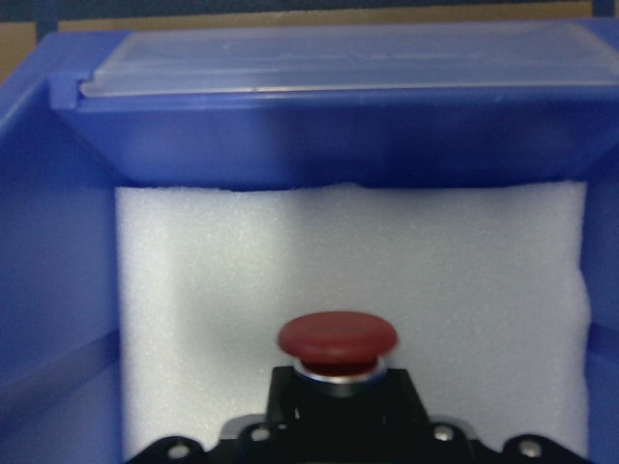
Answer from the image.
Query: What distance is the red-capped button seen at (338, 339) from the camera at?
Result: Around 13.8 cm.
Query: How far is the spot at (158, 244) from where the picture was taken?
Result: The camera is 16.4 cm from the spot at (158, 244).
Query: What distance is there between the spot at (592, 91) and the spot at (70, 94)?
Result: 14.7 cm or so.
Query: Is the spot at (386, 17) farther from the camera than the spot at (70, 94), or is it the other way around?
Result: The farther one is the spot at (386, 17).
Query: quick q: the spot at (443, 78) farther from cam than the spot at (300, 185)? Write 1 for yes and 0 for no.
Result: 0
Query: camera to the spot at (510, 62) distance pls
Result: 13.1 cm or so.
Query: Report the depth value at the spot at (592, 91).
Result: The spot at (592, 91) sits about 12.4 cm away.
